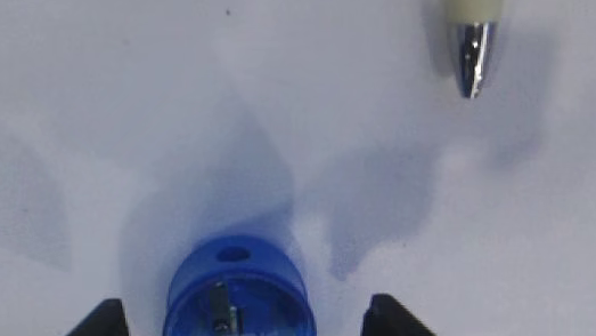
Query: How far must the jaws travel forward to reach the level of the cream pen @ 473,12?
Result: 1.8 centimetres
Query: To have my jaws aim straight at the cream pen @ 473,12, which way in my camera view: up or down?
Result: up
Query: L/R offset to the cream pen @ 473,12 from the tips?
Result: right 4.7 centimetres
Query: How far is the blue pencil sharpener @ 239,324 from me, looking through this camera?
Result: 12.7 centimetres
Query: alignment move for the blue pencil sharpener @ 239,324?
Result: left 0.1 centimetres, then down 0.6 centimetres
